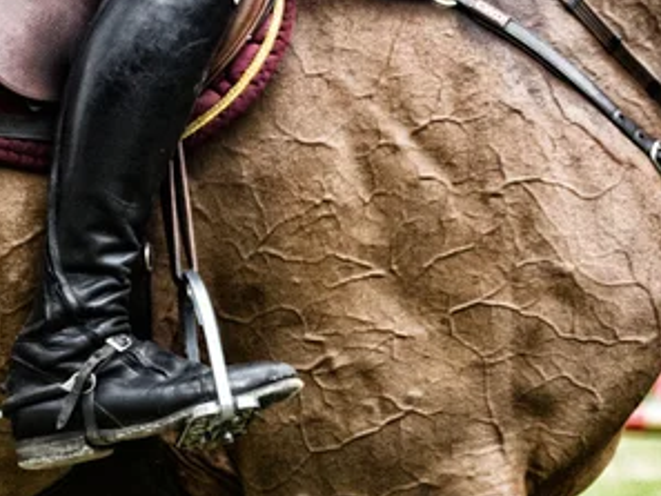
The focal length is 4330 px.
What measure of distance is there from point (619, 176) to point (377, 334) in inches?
19.7

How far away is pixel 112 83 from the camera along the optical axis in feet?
21.8

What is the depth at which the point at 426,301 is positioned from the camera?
6991 mm

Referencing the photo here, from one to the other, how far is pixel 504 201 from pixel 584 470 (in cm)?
60

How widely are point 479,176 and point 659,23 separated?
0.55 metres

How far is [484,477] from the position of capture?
697 cm

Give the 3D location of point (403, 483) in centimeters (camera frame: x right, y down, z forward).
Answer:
(12, 38, 698)

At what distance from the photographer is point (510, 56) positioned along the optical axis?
7.11 m

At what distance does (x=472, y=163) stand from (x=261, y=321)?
1.40 feet

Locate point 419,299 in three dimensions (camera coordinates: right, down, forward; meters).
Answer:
(0.14, 0.08, 6.99)

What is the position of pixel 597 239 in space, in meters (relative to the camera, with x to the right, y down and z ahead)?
(0.43, -0.01, 7.05)

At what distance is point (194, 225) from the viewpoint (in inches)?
275

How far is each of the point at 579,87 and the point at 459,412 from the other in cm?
59

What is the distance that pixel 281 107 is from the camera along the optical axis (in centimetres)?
700

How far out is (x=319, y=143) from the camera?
22.9 ft

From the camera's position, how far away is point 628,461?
80.1ft

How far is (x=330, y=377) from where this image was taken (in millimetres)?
6972

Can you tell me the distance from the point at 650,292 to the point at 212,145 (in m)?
0.77
